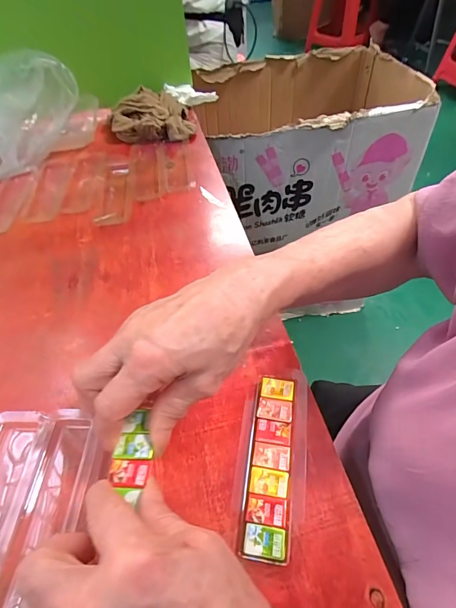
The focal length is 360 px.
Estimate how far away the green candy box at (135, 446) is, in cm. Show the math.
Edge pixels: (112, 453), (153, 453)
Real size ~ 2.7 cm
Size in the image = 153 - 112 = 41 px
Distance from the camera = focal length * real size / size in the image = 360 * 2.7 / 41 = 23.7 cm
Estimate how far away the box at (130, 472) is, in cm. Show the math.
Edge pixels: (108, 473), (149, 473)
Real size ~ 2.6 cm
Size in the image = 149 - 108 = 41 px
Distance from the camera = focal length * real size / size in the image = 360 * 2.6 / 41 = 22.8 cm
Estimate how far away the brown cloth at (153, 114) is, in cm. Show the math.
Edge pixels: (110, 125), (194, 121)
Real size ~ 13.1 cm
Size in the image = sqrt((194 - 110)**2 + (125 - 121)**2) = 84 px
Distance from the camera = focal length * real size / size in the image = 360 * 13.1 / 84 = 56.1 cm
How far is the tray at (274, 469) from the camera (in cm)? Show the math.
Edge pixels: (276, 377), (264, 562)
Real size ~ 13.3 cm
Size in the image = sqrt((276 - 264)**2 + (562 - 377)**2) = 185 px
Distance from the camera = focal length * real size / size in the image = 360 * 13.3 / 185 = 25.9 cm
